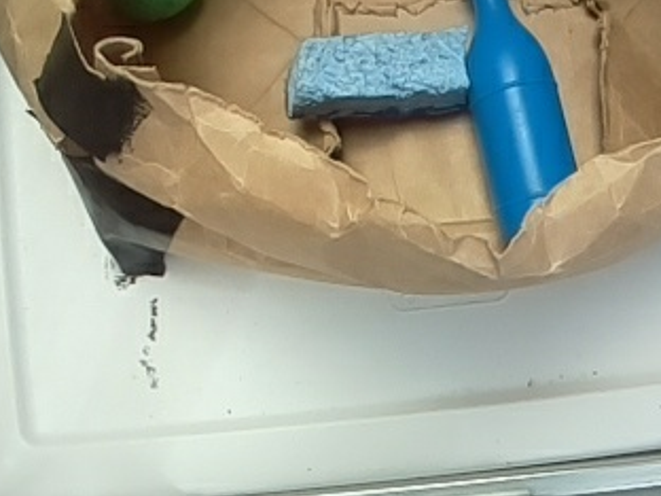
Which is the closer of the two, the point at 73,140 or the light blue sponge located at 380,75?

point at 73,140

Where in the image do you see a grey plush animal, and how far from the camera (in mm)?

No grey plush animal in this image.

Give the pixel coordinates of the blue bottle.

513,109

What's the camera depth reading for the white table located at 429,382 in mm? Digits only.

273

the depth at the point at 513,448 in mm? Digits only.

266

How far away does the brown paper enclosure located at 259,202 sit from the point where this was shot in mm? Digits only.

167

